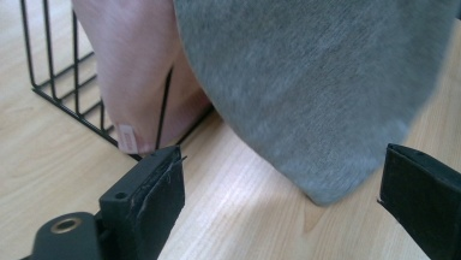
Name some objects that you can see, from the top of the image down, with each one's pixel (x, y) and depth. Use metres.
- pink cloth: [136, 43], 0.146 m
- black wire basket: [60, 58], 0.288 m

